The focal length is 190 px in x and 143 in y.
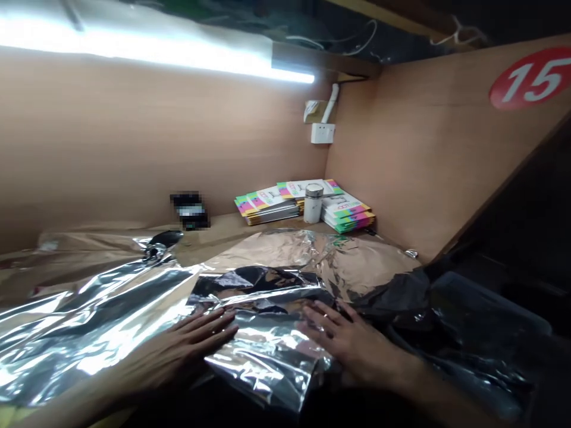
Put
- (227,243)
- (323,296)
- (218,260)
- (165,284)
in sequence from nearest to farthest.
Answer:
1. (323,296)
2. (165,284)
3. (218,260)
4. (227,243)

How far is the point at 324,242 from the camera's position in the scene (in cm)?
62.0

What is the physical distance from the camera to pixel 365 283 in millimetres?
461

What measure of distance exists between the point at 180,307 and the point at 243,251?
215 millimetres

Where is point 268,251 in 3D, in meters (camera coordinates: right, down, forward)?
(-0.048, 0.151, 0.587)

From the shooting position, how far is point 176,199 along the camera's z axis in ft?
2.168

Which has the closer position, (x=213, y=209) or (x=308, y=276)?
(x=308, y=276)

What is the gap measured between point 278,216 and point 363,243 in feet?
1.101

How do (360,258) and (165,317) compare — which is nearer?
(165,317)

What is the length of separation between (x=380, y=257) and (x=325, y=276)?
0.637 feet

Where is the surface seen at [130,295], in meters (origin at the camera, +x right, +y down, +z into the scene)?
(-0.333, 0.239, 0.468)

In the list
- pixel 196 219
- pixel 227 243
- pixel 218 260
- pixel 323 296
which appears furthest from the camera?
pixel 196 219

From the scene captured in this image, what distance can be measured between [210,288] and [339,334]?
29.8cm

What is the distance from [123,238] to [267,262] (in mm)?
422

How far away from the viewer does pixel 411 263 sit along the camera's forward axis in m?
0.512

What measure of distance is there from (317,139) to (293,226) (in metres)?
0.448

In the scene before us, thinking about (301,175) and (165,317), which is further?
(301,175)

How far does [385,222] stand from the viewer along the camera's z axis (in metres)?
0.593

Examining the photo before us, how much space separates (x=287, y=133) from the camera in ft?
2.217

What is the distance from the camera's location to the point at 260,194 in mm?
745

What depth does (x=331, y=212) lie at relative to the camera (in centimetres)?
64.2

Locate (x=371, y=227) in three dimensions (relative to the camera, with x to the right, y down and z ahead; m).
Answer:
(0.321, 0.066, 0.653)

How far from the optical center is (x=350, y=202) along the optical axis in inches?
26.59
